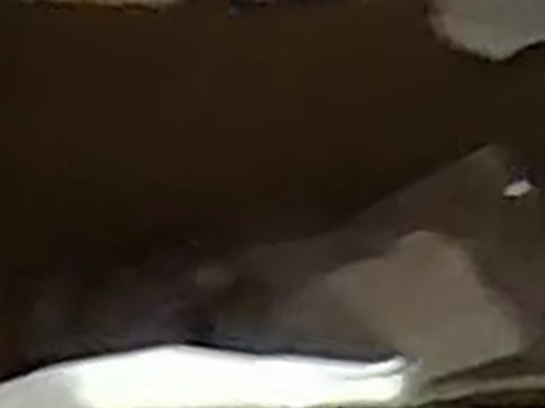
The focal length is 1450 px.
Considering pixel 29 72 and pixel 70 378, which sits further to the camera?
pixel 29 72

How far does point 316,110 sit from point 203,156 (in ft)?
0.275

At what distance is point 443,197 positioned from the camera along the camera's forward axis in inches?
33.87

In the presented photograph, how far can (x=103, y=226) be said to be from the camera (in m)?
0.964

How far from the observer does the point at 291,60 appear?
2.791 feet

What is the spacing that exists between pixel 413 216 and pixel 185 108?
0.500 ft

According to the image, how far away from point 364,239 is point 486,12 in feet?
0.518

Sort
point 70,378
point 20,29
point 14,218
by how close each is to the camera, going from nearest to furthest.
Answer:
1. point 70,378
2. point 20,29
3. point 14,218

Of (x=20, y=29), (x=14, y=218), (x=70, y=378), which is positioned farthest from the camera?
(x=14, y=218)

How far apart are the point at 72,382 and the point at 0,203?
11.76 inches

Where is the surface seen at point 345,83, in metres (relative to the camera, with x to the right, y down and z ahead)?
(0.044, -0.072, 0.865)

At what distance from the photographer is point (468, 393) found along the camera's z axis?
678mm

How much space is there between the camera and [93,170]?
92.7 centimetres

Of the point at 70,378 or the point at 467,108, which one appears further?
the point at 467,108

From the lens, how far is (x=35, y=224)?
960 millimetres

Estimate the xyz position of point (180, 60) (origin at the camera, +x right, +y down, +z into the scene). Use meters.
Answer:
(-0.054, -0.084, 0.850)

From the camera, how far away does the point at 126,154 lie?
0.918 metres

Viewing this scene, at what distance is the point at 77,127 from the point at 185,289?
6.93 inches

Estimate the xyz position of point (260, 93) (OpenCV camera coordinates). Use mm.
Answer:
(-7, -67, 871)

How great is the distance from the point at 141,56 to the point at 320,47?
105mm

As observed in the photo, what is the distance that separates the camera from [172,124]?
0.893m

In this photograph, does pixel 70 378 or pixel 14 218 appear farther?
pixel 14 218

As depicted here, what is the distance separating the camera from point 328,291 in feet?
2.941
